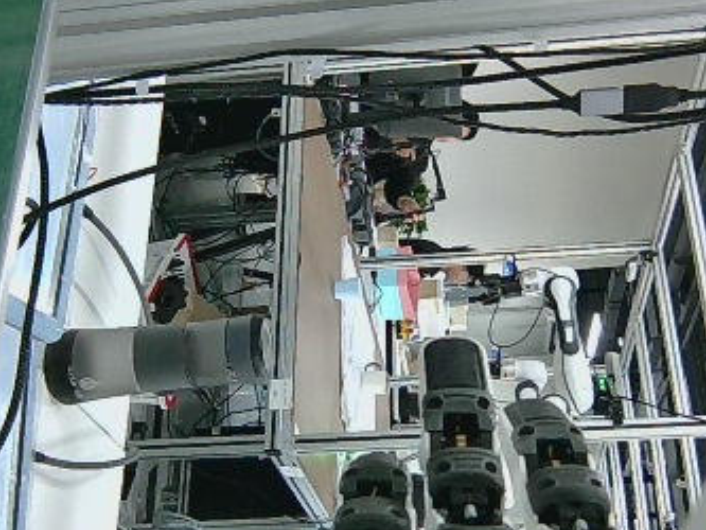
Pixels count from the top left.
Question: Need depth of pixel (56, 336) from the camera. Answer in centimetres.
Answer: The depth is 88.9 centimetres.

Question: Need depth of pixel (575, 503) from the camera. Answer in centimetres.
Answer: The depth is 21.4 centimetres.

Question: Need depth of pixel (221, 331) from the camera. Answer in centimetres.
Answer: The depth is 101.6 centimetres.

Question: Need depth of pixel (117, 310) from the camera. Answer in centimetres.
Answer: The depth is 120.0 centimetres.

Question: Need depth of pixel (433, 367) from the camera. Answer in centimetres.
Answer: The depth is 24.5 centimetres.

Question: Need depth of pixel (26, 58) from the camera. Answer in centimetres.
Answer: The depth is 37.9 centimetres.

